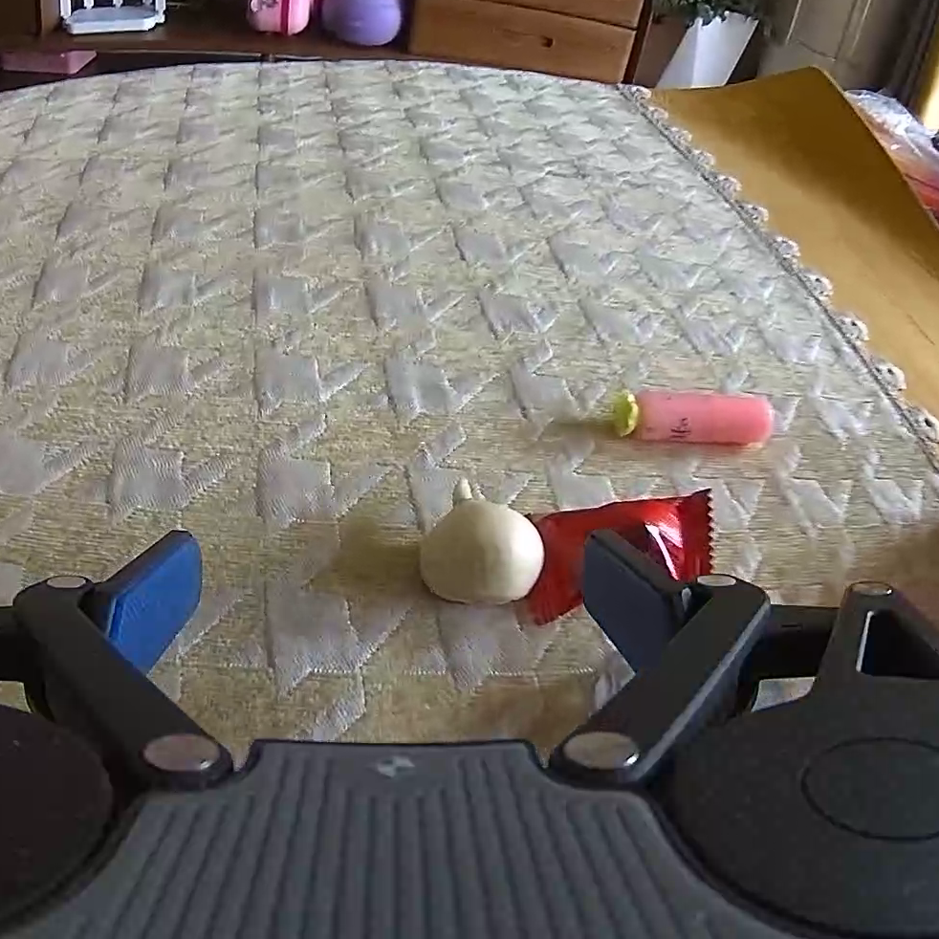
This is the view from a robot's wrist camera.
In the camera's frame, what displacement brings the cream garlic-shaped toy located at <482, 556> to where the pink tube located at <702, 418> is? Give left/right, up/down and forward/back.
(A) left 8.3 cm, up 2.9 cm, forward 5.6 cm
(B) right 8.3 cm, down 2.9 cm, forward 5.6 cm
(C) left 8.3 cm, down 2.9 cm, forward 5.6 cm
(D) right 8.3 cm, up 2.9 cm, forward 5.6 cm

(D) right 8.3 cm, up 2.9 cm, forward 5.6 cm

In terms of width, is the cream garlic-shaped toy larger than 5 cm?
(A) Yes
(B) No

(B) No

